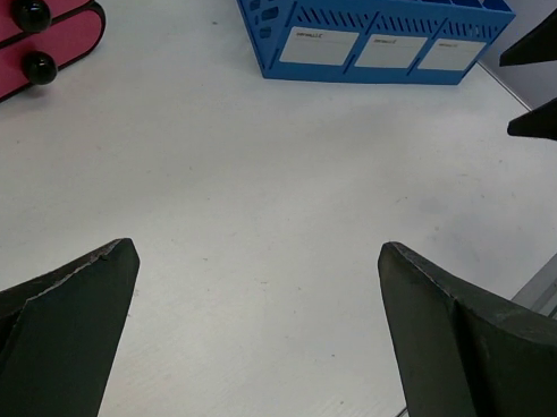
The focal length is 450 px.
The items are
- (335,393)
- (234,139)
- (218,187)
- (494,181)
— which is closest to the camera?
(335,393)

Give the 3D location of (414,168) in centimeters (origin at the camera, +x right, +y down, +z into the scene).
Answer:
(16.6, -4.9, 54.3)

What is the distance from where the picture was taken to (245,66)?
1.791 ft

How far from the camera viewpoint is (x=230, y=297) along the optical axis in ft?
1.27

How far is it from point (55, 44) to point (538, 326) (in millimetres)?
459

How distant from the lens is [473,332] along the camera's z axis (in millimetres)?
81

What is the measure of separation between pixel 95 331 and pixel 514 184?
597 mm

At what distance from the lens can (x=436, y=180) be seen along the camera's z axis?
1.785ft

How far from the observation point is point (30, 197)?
0.37m

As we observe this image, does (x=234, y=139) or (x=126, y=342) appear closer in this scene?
(x=126, y=342)

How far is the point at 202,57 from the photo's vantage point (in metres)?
0.53

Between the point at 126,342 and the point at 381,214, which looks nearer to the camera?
the point at 126,342

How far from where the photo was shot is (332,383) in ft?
1.23

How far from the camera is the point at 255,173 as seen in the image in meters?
0.46

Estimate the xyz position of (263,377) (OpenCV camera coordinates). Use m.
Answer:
(-0.012, 0.136, 0.359)

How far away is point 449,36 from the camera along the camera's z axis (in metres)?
0.56

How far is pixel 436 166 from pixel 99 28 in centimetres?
42.0

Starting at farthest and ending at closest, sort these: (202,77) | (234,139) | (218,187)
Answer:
1. (202,77)
2. (234,139)
3. (218,187)

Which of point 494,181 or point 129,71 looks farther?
point 494,181

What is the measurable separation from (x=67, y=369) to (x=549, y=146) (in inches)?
28.76

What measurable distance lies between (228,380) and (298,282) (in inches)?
4.28

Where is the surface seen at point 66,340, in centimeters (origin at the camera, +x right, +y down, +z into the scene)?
(-4.9, 3.0, 10.1)

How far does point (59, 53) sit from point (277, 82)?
0.25 m
